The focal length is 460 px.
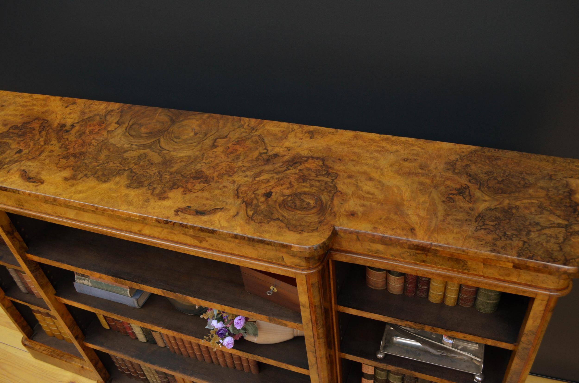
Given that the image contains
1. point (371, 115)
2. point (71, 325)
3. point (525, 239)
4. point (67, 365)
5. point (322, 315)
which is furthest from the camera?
point (67, 365)

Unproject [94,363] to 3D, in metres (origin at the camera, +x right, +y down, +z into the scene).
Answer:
(-0.97, 0.86, 2.29)

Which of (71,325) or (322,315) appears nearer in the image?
(322,315)

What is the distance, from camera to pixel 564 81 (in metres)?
1.37

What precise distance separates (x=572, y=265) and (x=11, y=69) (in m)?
2.48

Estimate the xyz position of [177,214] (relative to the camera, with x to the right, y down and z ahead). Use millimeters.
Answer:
(-310, 63, 1263)

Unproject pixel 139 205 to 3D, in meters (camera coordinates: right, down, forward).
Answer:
(-0.43, 0.04, 1.31)

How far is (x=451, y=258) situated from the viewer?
3.67ft

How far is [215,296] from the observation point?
5.14 ft

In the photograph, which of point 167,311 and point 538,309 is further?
point 167,311

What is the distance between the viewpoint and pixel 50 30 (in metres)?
2.03

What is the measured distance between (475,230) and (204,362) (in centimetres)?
141

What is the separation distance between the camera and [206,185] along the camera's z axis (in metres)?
1.35

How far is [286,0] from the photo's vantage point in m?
1.53

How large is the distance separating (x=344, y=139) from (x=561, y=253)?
0.68 m

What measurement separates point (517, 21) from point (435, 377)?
1.12 m

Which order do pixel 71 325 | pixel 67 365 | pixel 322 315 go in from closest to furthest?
pixel 322 315, pixel 71 325, pixel 67 365

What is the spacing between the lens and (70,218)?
147cm

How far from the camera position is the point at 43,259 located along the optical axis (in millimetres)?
1763

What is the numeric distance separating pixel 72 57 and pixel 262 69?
3.13 feet

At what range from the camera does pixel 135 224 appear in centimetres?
135

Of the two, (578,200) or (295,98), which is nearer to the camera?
(578,200)

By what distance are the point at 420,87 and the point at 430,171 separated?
0.37 meters
